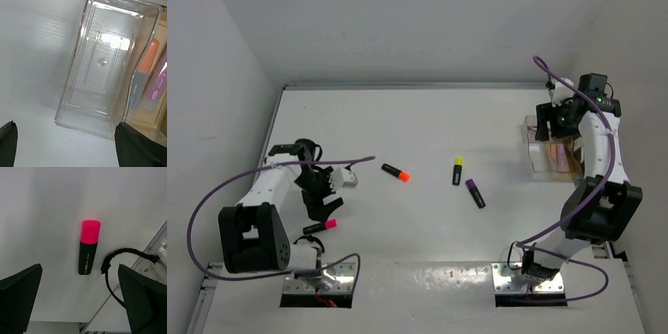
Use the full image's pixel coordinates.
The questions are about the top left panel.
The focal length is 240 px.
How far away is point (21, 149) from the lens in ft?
1.16

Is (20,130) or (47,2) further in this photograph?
(20,130)

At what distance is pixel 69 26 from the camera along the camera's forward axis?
12.50 inches

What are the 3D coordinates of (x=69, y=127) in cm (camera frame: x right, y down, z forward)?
(-2.2, 6.6, 35.0)

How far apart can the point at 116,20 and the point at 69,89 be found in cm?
11.3

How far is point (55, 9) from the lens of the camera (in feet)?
1.02

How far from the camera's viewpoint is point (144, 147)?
3.93 inches

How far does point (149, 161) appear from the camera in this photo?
0.09 metres

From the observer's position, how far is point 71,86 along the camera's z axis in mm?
336

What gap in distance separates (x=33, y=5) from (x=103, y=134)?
209 millimetres

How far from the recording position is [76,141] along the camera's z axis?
14.00 inches

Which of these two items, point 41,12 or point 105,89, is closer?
point 41,12

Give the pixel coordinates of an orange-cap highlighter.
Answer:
[146, 60]

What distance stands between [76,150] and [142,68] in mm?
159

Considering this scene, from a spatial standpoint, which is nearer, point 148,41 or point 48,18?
point 148,41

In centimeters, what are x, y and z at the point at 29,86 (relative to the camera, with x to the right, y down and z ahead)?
(-7.7, 0.4, 33.3)

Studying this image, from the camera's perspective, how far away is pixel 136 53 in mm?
322

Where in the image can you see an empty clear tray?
[75, 75]
